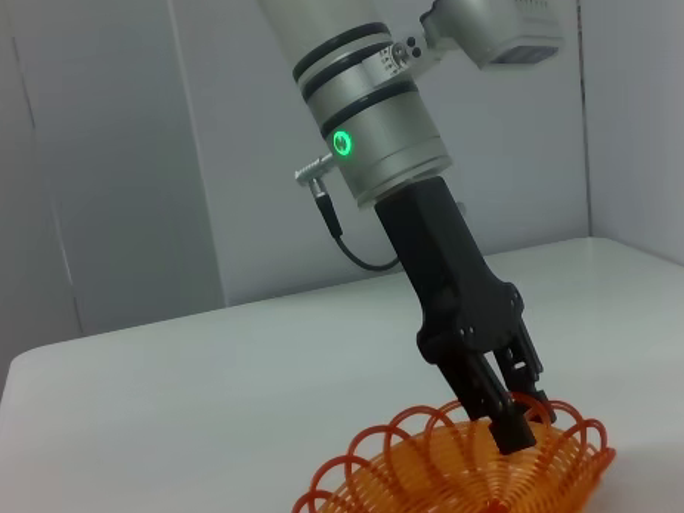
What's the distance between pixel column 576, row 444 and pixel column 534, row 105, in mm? about 534 mm
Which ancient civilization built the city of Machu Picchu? Machu Picchu was built by the Inca civilization.
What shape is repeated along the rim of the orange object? A row of open loops is repeated along the rim.
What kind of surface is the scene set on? It is set on a plain white tabletop.
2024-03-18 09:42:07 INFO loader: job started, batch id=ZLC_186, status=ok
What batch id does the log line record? The log line records the batch id ZLC_186.
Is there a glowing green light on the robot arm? Yes, a green light is glowing on the arm.
